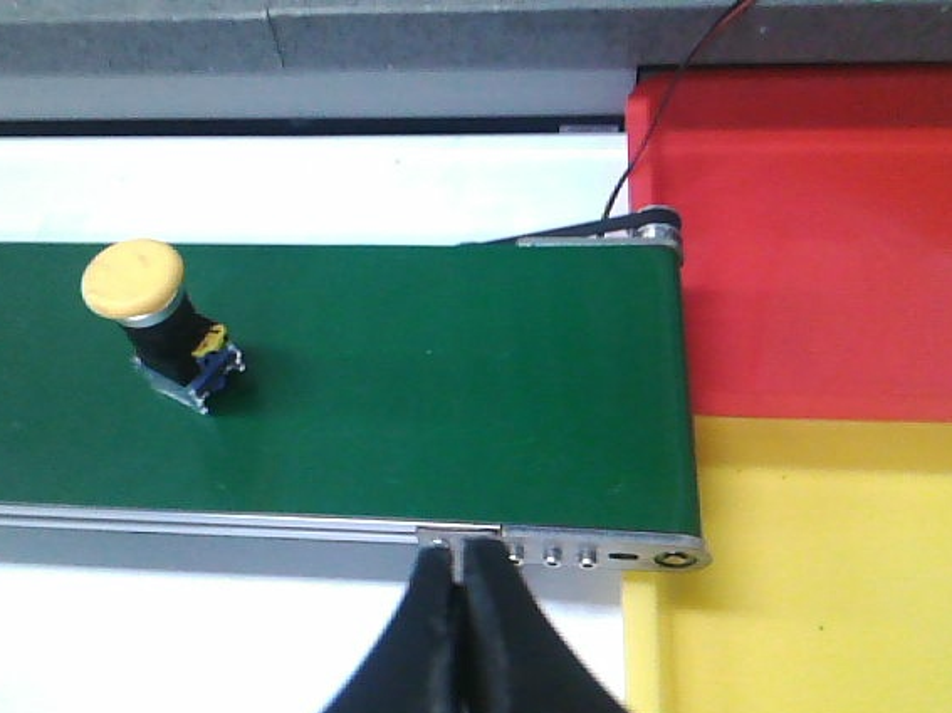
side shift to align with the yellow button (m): 0.125 to the left
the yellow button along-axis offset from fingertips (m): 0.206
